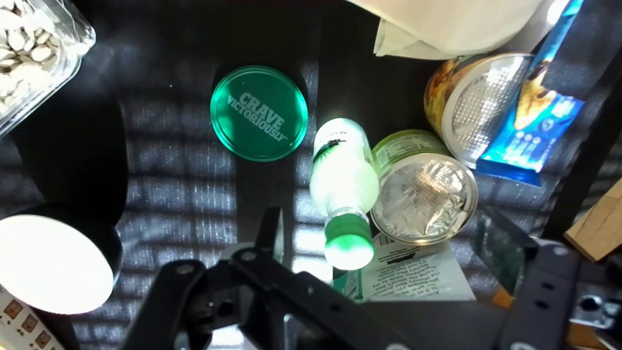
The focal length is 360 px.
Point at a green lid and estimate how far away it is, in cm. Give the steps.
Location: (258, 108)
Edges: (211, 113), (307, 113)
Size in the image = 307 − 211 = 96 px
Actual size ≈ 8.7 cm
Distance from the camera = focal length × actual size / size in the image = 360 × 8.7 / 96 = 32.6 cm
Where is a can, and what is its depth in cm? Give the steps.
Location: (424, 208)
Edges: (423, 245), (425, 131)
Size in the image = √((425 − 423)² + (245 − 131)²) = 114 px
Actual size ≈ 9.7 cm
Distance from the camera = focal length × actual size / size in the image = 360 × 9.7 / 114 = 30.6 cm
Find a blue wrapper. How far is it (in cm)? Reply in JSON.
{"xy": [543, 111], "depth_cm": 23.4}
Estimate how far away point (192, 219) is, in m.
0.385
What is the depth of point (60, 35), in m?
0.254
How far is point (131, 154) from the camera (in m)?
0.352
